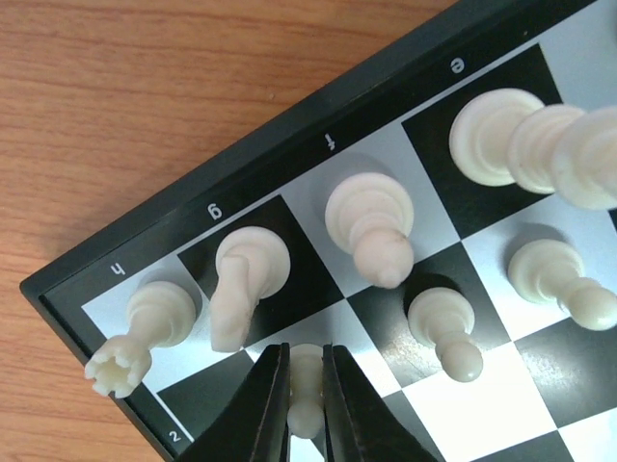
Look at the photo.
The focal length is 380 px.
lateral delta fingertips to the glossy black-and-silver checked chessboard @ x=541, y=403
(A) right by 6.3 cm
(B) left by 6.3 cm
(A)
